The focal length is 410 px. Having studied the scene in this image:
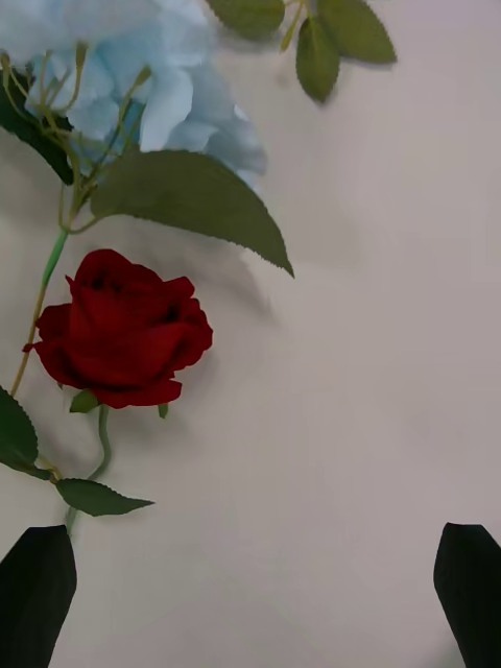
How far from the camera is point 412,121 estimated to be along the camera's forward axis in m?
0.262

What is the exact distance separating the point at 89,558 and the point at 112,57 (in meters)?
0.283

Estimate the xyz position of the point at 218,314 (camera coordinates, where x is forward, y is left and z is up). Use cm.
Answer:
(26.1, 1.7, 1.3)

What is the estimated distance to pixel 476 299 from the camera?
0.882 ft

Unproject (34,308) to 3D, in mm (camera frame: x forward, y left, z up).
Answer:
(255, 131, 17)

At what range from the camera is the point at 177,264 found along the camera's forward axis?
10.18 inches

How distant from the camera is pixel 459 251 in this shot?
0.267m

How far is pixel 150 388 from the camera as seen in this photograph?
201 millimetres

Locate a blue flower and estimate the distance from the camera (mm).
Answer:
(137,73), 175 mm

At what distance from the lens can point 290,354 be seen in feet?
0.867

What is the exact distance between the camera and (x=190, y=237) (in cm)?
25.8

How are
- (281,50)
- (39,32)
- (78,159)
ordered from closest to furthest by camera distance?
(39,32) < (78,159) < (281,50)

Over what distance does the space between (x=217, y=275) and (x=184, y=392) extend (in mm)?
78

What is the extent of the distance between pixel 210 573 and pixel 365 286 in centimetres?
21.4

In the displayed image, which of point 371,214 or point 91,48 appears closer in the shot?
point 91,48

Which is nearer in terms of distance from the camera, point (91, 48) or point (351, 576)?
point (91, 48)

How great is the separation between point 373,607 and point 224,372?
0.623ft

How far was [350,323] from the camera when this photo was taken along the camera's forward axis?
0.871ft
